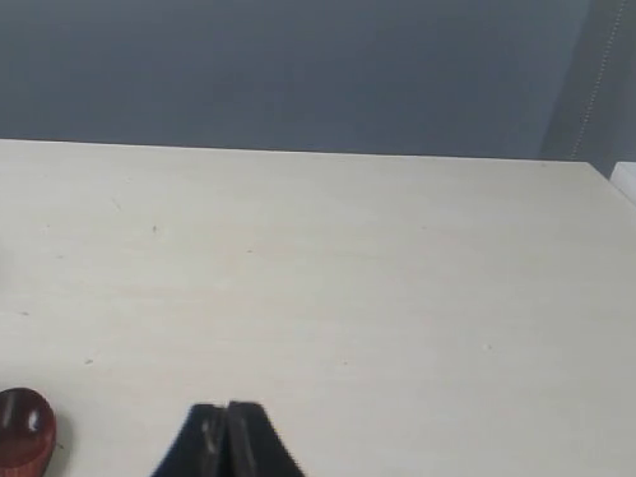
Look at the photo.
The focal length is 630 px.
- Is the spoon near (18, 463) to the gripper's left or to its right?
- left
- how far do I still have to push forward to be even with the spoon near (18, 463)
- 16.4 centimeters
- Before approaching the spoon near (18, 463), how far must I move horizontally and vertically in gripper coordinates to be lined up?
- 10.4 centimeters to the left / 12.4 centimeters down
